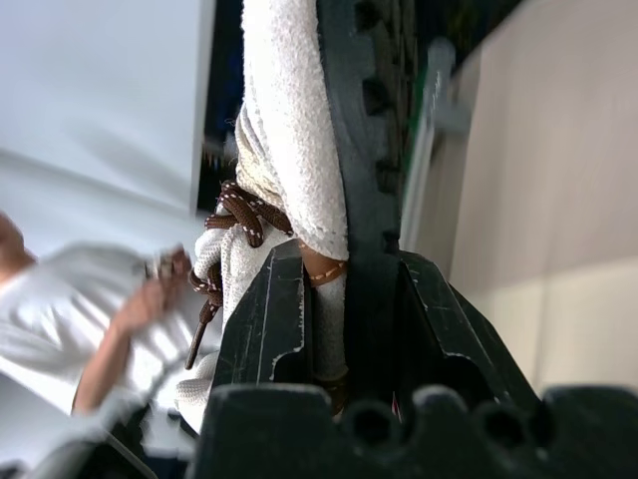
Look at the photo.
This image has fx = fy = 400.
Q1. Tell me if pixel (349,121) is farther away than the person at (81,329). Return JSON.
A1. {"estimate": false}

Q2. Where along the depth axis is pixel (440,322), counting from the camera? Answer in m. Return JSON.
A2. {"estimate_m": 0.065}

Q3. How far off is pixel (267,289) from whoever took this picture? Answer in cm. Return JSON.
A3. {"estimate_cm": 7.1}

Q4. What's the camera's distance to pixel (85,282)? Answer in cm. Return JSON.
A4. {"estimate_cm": 91.8}

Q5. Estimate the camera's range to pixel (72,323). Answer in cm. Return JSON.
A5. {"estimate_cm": 89.1}

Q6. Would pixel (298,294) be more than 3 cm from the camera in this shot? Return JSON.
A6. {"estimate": true}

